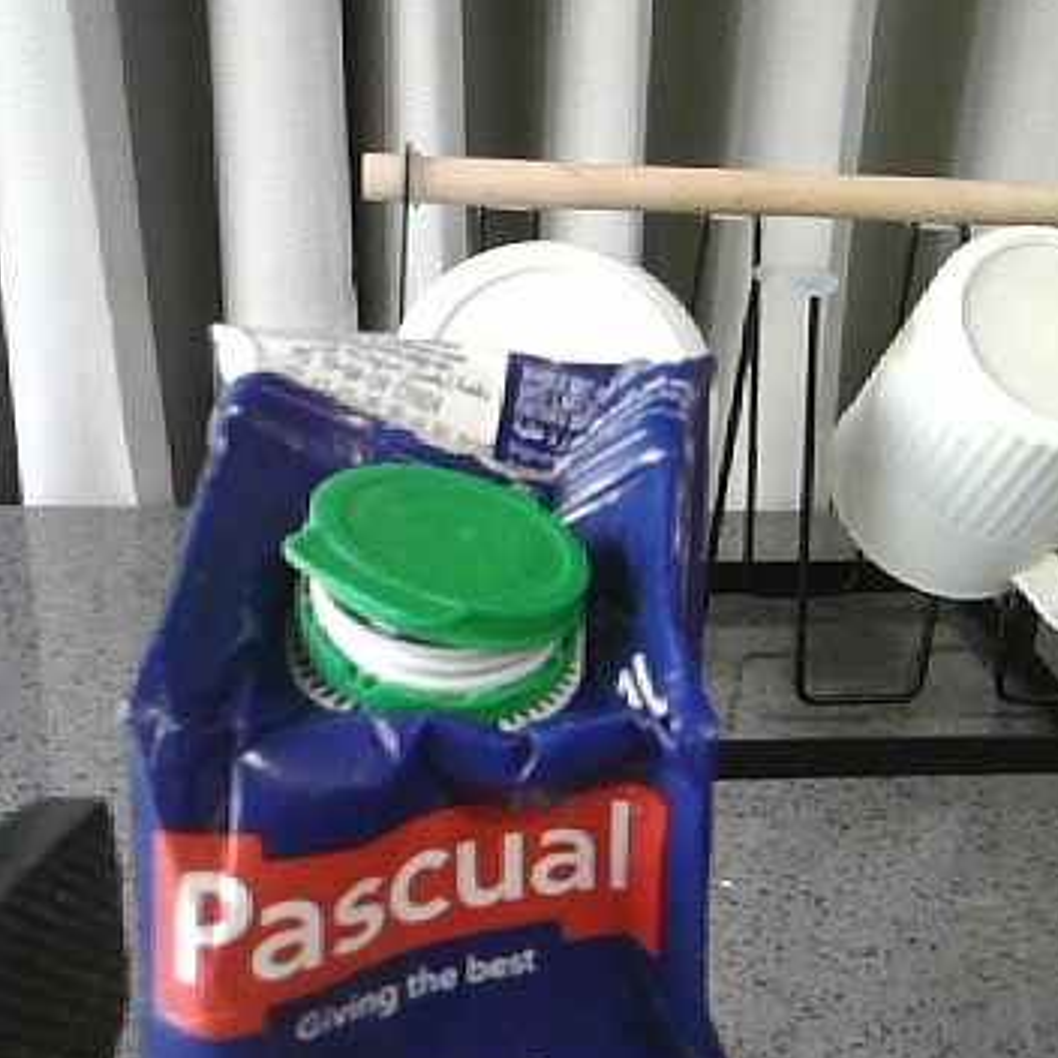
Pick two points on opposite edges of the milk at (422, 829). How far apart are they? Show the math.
True span: about 5.5 cm
Endpoints: (133, 836), (706, 823)
Span in pixels = sqrt((706 - 133)^2 + (836 - 823)^2) = 573 px
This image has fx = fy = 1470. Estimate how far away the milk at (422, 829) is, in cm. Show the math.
Distance from the camera = focal length * true span / span in pixels = 1470 * 5.5 / 573 = 14.1 cm
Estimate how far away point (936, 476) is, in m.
0.426
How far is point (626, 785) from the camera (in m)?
0.153
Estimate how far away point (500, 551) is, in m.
0.158
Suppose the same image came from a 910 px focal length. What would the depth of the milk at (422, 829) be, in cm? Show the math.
Distance from the camera = focal length * true span / span in pixels = 910 * 5.5 / 573 = 8.7 cm
